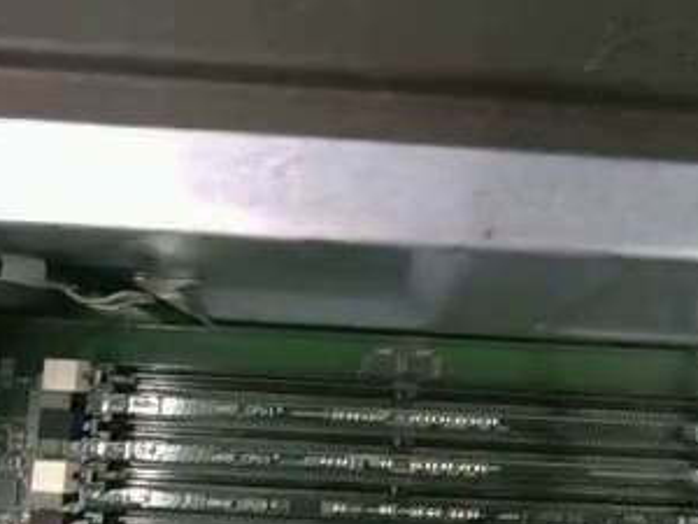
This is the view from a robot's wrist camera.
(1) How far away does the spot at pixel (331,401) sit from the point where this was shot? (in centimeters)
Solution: 20.7 centimeters
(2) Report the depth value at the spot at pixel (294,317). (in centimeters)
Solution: 19.3 centimeters
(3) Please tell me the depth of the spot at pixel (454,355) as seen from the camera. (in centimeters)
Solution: 20.6 centimeters
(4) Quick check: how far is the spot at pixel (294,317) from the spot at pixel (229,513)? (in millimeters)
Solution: 48 millimeters
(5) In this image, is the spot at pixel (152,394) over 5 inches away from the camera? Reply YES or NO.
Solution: YES
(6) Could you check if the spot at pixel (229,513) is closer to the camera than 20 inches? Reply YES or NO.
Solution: YES
